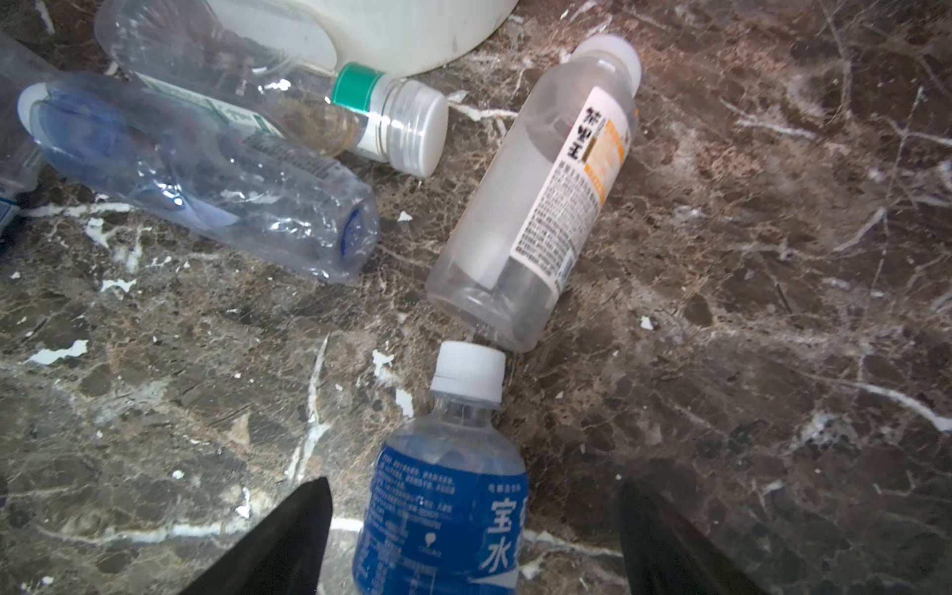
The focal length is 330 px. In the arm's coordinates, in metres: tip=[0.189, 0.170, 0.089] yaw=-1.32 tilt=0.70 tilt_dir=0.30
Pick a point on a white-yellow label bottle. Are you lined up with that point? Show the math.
White-yellow label bottle: at (536, 206)
Spot straight below the gripper: (471, 479)
Offset right in the image: about 0.027 m
Offset up in the image: about 0.095 m
Image right, in the arm's axes = (cos(yaw), sin(yaw)) = (cos(-1.32), sin(-1.32)) = (0.248, -0.969)
Image up, in the arm's axes = (-sin(yaw), cos(yaw)) = (0.969, 0.248)
Move = offset right * image right + offset up * image up = 0.027 * (0.248, -0.969) + 0.095 * (0.969, 0.248) = (0.099, -0.003) m
New position = tip + move = (0.189, 0.170) + (0.099, -0.003) = (0.288, 0.167) m
Distance to move = sqrt(0.099^2 + (-0.003)^2) = 0.099 m
Lined up (within 0.02 m)? 0.099 >= 0.02, so no
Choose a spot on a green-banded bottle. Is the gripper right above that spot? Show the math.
Green-banded bottle: at (247, 77)
Spot straight below the gripper: (471, 479)
Offset right in the image: about -0.103 m
Offset up in the image: about 0.159 m
Image right, in the arm's axes = (cos(yaw), sin(yaw)) = (cos(-1.32), sin(-1.32)) = (0.248, -0.969)
Image up, in the arm's axes = (-sin(yaw), cos(yaw)) = (0.969, 0.248)
Move = offset right * image right + offset up * image up = -0.103 * (0.248, -0.969) + 0.159 * (0.969, 0.248) = (0.129, 0.139) m
New position = tip + move = (0.189, 0.170) + (0.129, 0.139) = (0.318, 0.309) m
Distance to move = sqrt(0.129^2 + 0.139^2) = 0.190 m
Lined up (within 0.02 m)? 0.190 >= 0.02, so no
